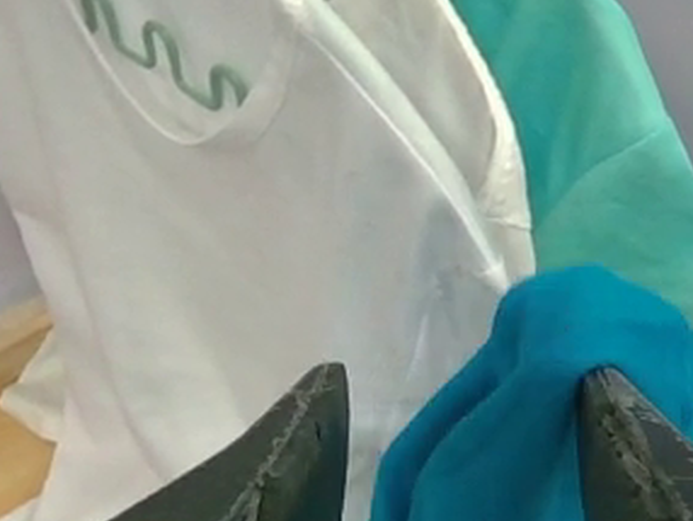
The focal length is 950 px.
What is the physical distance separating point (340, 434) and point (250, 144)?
32.2 centimetres

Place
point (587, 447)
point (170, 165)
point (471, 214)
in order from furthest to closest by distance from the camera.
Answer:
point (170, 165)
point (471, 214)
point (587, 447)

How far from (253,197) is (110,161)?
117 millimetres

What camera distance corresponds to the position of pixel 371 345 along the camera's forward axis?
448 mm

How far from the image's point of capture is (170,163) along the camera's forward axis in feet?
1.71

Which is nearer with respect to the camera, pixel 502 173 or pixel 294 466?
pixel 294 466

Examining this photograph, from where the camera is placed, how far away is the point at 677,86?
98.1 cm

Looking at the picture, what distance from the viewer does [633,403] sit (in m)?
0.12

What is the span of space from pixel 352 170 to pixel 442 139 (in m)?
0.07

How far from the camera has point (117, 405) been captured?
26.15 inches

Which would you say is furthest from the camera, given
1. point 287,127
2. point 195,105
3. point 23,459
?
point 23,459

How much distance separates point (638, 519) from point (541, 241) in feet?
1.41

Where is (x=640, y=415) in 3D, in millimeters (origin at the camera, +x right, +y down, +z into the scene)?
(37, 19, 115)

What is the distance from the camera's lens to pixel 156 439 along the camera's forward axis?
63.9 centimetres

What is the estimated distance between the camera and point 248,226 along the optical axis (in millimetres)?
501

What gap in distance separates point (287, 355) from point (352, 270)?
0.369 feet

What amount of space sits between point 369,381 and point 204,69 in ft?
0.56

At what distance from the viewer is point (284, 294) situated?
0.50 metres

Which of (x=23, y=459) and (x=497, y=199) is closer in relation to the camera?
(x=497, y=199)

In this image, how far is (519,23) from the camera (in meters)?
0.47

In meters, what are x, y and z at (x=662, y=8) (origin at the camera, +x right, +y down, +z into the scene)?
(0.329, -0.263, 0.957)

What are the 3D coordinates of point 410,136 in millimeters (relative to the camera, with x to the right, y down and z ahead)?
(26, -48, 372)

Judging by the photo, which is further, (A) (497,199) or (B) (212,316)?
(B) (212,316)
